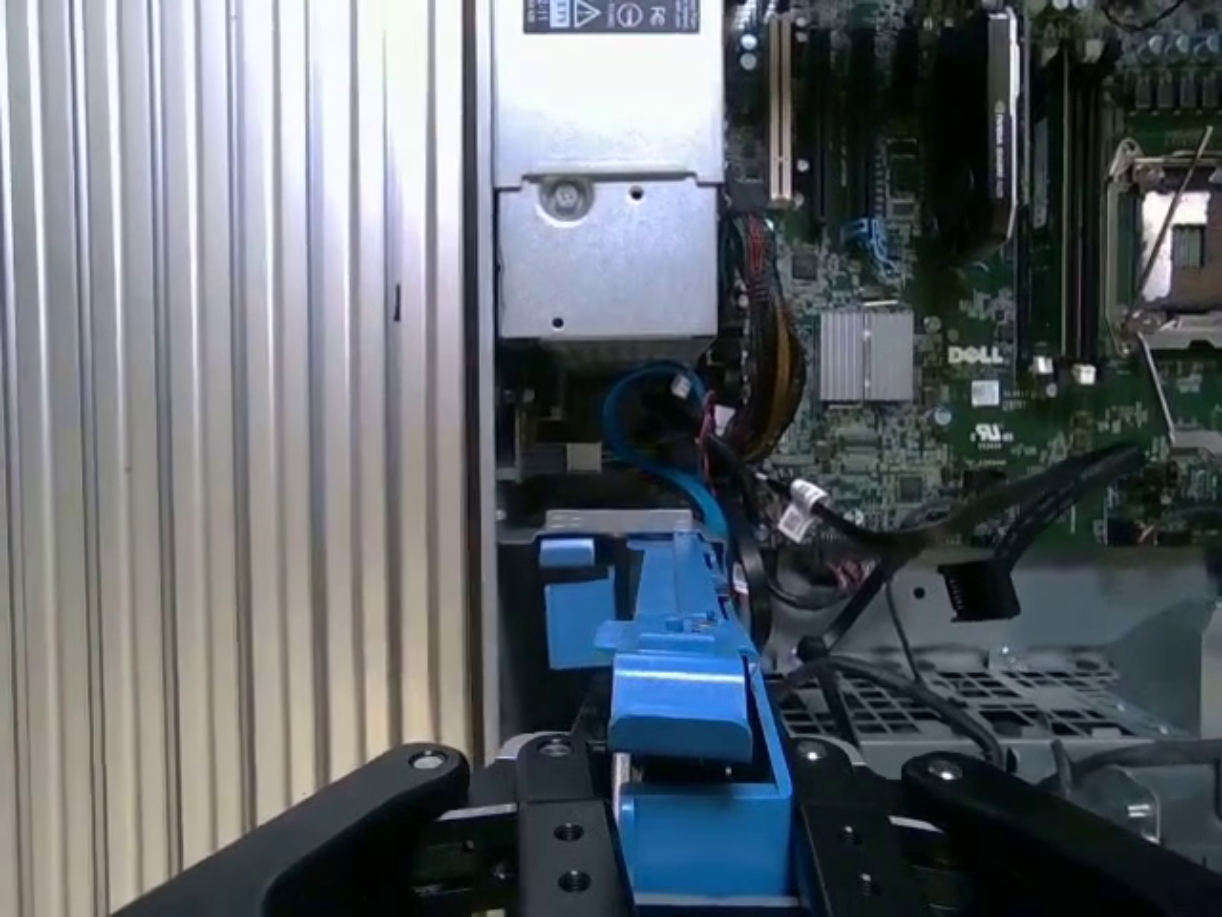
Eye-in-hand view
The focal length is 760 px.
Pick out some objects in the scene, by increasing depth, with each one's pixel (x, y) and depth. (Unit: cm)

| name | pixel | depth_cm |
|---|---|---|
| black cable connector | [984, 589] | 16.8 |
| silver metal power supply | [608, 128] | 21.1 |
| blue cable | [695, 490] | 27.3 |
| green computer motherboard | [1028, 354] | 34.7 |

